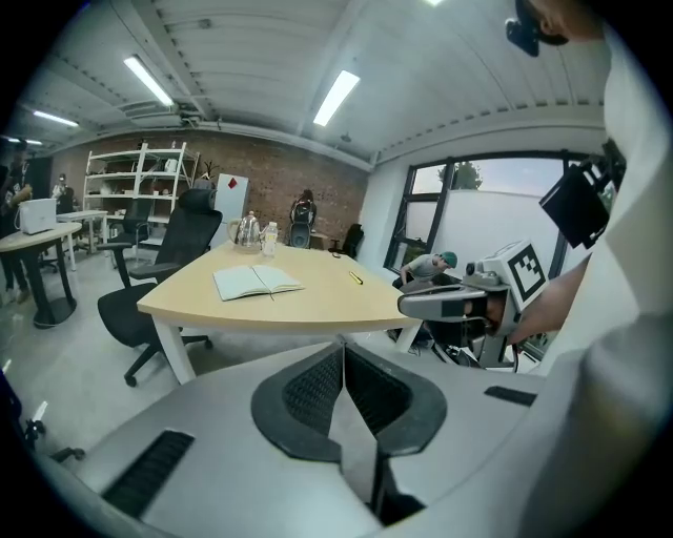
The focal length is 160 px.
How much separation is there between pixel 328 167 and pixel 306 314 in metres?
3.64

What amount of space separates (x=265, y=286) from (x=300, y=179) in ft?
10.79

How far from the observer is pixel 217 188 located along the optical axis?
209.5 centimetres

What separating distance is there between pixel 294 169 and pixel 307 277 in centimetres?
320.0

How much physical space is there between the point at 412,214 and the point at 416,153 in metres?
1.11

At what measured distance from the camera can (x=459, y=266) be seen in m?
1.84

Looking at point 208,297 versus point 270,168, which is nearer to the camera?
point 208,297

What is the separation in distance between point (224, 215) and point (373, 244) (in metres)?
2.83

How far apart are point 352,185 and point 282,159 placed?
1.68m

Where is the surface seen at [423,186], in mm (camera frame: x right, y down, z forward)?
(1542, -1504, 2501)

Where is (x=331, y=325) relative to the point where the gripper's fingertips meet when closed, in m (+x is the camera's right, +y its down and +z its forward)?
(-0.026, 0.102, 0.313)

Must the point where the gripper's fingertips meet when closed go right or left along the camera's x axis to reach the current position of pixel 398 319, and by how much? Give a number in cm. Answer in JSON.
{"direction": "right", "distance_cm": 19.7}

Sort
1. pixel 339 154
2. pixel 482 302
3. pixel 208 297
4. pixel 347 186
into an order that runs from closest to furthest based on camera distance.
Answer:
1. pixel 482 302
2. pixel 208 297
3. pixel 339 154
4. pixel 347 186

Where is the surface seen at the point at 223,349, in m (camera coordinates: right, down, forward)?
(-0.811, 0.570, 0.908)

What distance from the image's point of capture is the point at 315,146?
2731mm

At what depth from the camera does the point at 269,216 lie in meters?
3.05

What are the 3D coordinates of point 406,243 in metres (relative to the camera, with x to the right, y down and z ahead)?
(1.288, -0.489, 2.857)

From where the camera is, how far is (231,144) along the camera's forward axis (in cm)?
230.0

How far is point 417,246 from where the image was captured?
2.60 meters

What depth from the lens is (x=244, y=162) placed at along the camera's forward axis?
252.6 cm

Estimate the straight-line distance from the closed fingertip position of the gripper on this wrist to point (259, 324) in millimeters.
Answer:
317

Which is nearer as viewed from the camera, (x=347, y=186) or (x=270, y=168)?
(x=270, y=168)

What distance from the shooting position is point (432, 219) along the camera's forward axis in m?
2.34

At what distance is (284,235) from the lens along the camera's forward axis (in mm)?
3284

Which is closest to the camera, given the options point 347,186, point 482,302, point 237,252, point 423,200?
point 482,302

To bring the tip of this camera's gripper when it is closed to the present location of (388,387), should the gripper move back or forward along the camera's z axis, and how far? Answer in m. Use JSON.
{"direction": "back", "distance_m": 0.050}
